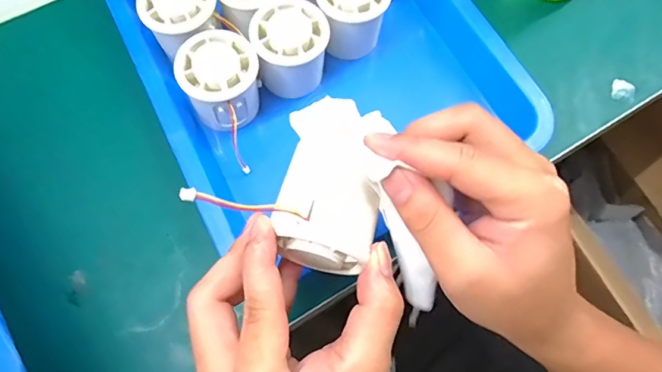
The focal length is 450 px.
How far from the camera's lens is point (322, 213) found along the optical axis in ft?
0.689

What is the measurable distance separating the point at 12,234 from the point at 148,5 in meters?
0.191

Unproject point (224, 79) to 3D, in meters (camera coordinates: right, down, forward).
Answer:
(-0.074, -0.074, 0.312)

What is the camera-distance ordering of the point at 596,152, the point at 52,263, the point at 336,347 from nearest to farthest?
the point at 336,347, the point at 52,263, the point at 596,152

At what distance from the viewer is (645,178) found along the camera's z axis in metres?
0.801

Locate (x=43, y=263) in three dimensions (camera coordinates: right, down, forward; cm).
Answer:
(-20.1, 5.4, 31.2)

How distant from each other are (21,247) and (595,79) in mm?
470

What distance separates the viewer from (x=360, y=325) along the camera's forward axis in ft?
0.680

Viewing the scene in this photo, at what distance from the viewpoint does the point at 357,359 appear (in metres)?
0.203

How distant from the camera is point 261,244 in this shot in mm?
203

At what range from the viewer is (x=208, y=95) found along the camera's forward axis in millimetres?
308

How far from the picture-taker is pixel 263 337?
7.46 inches

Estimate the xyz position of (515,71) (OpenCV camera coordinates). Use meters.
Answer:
(0.142, -0.088, 0.352)

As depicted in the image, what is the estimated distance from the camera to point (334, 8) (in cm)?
33.8

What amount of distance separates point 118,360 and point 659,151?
886 mm

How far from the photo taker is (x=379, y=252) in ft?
0.713

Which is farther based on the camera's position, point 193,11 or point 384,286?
point 193,11

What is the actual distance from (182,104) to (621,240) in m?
0.945

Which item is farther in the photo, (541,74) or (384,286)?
(541,74)

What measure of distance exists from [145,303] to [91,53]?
0.696 feet

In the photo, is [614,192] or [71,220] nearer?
[71,220]

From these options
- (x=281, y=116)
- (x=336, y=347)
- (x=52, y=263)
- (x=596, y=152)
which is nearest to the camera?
(x=336, y=347)
